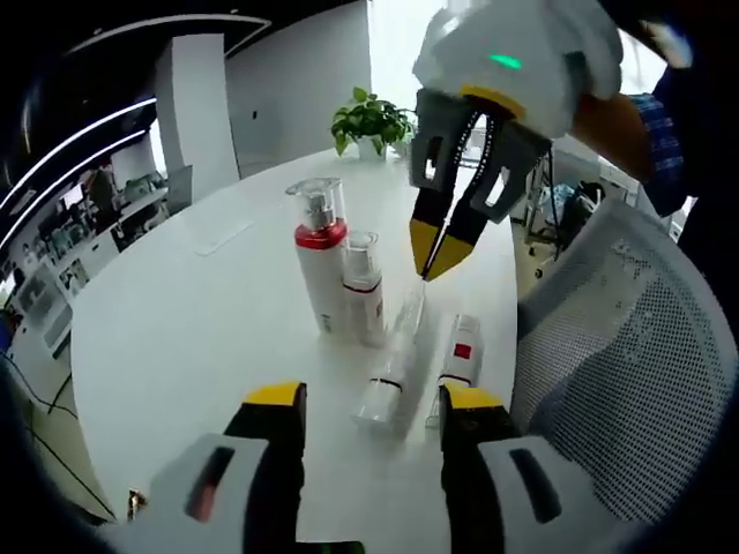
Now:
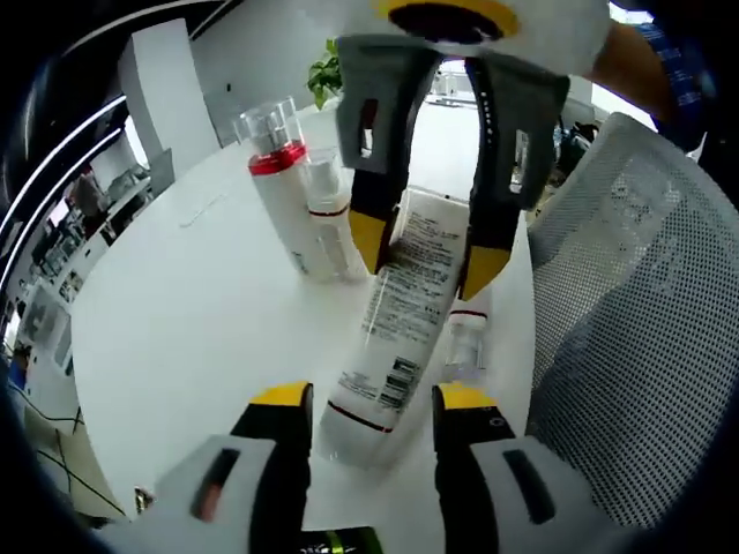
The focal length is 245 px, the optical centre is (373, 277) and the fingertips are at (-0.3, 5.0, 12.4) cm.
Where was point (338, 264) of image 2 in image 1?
[361, 330]
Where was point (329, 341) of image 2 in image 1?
[345, 391]
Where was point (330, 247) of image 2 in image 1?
[356, 315]
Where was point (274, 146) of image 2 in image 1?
[321, 224]
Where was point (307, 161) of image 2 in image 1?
[347, 245]
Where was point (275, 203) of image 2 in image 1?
[314, 272]
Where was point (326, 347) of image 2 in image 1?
[341, 397]
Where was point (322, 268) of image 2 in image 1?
[346, 330]
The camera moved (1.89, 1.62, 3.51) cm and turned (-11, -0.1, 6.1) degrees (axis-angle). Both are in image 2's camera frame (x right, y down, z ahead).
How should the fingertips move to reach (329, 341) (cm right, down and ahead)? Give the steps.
Same point in image 1: (345, 391)
Lens distortion: small
With the camera's turn undone = (345, 391) rotated by (11, 0.1, -6.1) degrees = (356, 340)
Shift in x = 356 - 329 = 27 px
Pixels from centre = 356 - 373 = -17 px
Depth = (focal length * move right - pixels from centre * move ahead) / shift = (245 * 1.89 - (-17) * 3.51) / 27 = (463.05 - (-59.67)) / 27 = 522.72 / 27 = 19.4 cm
Right of the camera ≈ -3.6 cm
Down from the camera ≈ 5.2 cm
Offset = (right, down, depth) - fingertips = (-3.6, 5.2, 19.4) - (-0.3, 5.0, 12.4) = (-3.3, 0.2, 7.0) cm
If I closed now, would that point be between the fingertips? no
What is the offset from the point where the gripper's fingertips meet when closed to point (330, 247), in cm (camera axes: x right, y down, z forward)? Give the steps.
Same point in image 1: (356, 315)
Lens distortion: small
With the camera's turn undone = (356, 315) rotated by (11, 0.1, -6.1) degrees = (358, 269)
Shift in x = 358 - 330 = 28 px
Pixels from centre = 358 - 373 = -15 px
Depth = (focal length * move right - pixels from centre * move ahead) / shift = (245 * 1.89 - (-15) * 3.51) / 28 = (463.05 - (-52.65)) / 28 = 515.7 / 28 = 18.4 cm
Right of the camera = (x - centre x) * depth / focal length = (330 - 373) * 18.4 / 245 = -3.2 cm
Down from the camera = (y - centre y) * depth / focal length = (247 - 277) * 18.4 / 245 = -2.3 cm
Offset = (right, down, depth) - fingertips = (-3.2, -2.3, 18.4) - (-0.3, 5.0, 12.4) = (-2.9, -7.3, 6.0) cm
If I closed now, would that point be between the fingertips? no
